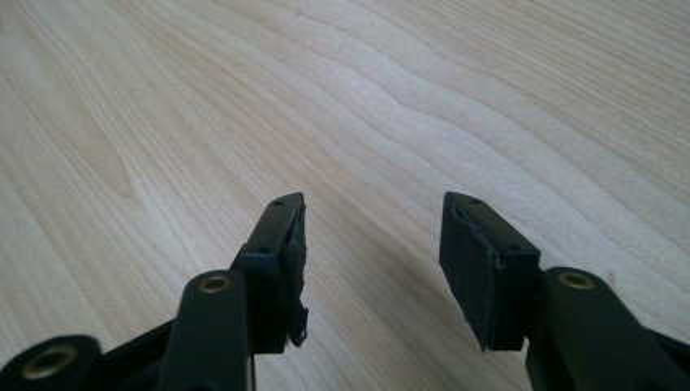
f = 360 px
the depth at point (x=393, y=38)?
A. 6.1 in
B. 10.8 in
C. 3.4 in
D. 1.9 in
A
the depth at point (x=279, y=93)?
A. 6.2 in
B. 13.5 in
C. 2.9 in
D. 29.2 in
A
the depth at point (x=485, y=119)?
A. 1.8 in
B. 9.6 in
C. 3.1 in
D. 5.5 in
D
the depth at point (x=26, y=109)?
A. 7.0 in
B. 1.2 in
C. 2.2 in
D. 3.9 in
A
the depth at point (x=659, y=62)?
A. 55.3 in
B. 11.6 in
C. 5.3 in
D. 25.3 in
C
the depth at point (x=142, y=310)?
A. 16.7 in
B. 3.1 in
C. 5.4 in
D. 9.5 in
C
